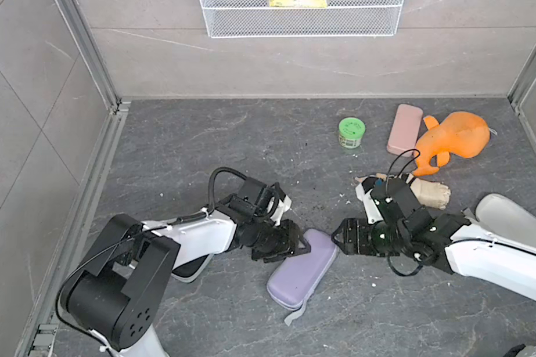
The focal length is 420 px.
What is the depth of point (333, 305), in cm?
86.4
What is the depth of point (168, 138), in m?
1.148
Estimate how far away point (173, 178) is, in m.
1.063
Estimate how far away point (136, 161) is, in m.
1.101
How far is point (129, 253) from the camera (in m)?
0.528
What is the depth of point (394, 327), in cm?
83.9
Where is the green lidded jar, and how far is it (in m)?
(352, 129), 1.102 m
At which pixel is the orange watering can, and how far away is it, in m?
(466, 134), 1.056 m
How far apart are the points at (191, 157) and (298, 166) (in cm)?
28.0
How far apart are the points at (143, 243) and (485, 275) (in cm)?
45.4
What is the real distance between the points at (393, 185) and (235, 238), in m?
0.271
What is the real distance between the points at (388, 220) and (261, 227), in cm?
24.0
